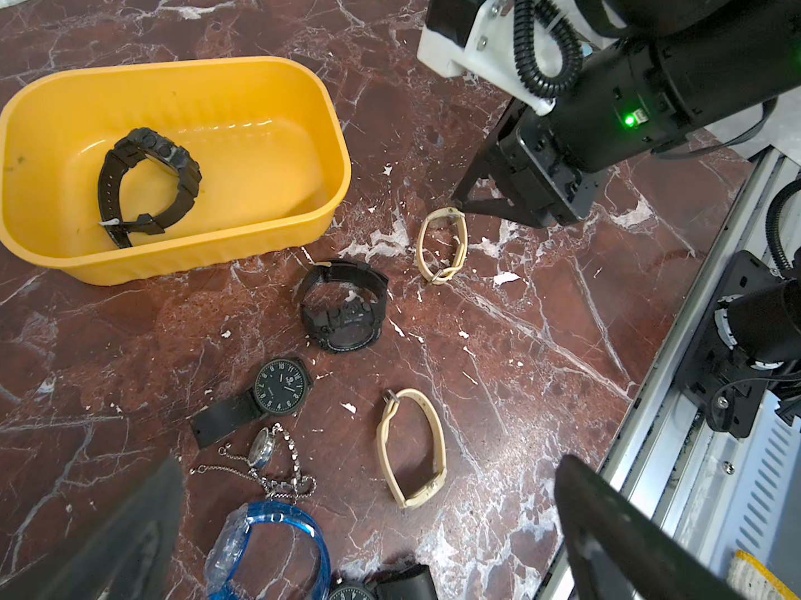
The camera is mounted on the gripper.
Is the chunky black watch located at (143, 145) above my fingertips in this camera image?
yes
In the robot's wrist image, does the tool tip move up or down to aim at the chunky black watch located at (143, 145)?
up
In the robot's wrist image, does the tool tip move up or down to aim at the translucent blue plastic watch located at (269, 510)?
down
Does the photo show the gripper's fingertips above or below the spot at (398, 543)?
above
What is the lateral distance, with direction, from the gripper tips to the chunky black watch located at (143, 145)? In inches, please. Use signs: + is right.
-7.2
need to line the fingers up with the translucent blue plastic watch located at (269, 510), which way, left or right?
left
